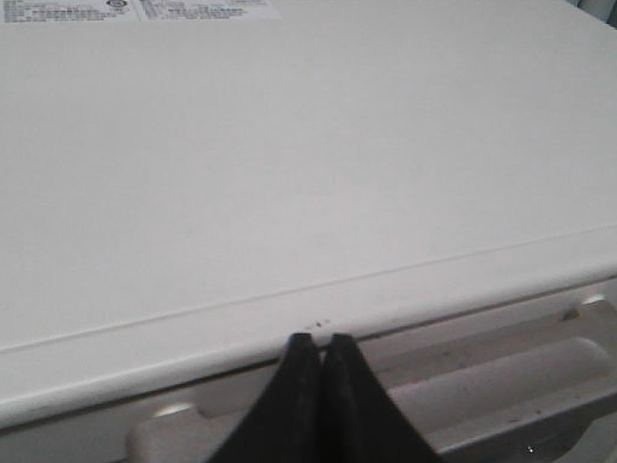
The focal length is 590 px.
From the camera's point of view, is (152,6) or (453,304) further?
(152,6)

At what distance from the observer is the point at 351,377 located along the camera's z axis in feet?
0.307

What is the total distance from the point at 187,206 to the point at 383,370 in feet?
0.210

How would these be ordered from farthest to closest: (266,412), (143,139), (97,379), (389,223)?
1. (143,139)
2. (389,223)
3. (97,379)
4. (266,412)

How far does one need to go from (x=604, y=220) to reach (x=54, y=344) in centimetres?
14.4

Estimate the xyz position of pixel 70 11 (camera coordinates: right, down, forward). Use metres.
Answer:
(-0.100, -0.092, 0.249)

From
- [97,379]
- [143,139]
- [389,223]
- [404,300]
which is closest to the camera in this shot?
[97,379]

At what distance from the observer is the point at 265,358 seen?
11.5 cm

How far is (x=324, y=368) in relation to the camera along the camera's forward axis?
0.322 feet

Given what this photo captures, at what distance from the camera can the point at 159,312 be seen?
11.7cm

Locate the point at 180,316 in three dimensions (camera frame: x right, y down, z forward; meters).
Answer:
(-0.025, 0.016, 0.117)

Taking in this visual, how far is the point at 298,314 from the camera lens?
0.120 m

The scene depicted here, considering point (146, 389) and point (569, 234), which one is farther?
point (569, 234)

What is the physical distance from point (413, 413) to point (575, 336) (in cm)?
5.4

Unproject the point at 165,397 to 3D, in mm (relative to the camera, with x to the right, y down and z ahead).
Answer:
(-26, 31, 112)

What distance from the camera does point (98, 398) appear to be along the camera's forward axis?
0.345ft

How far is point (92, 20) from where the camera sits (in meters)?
0.244

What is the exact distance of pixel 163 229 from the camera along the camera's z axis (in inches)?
5.62

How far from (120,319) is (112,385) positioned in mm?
14

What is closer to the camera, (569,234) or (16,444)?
(16,444)

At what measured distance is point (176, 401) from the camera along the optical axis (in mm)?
114

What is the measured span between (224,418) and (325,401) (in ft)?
0.105

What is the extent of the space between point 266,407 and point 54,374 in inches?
1.64
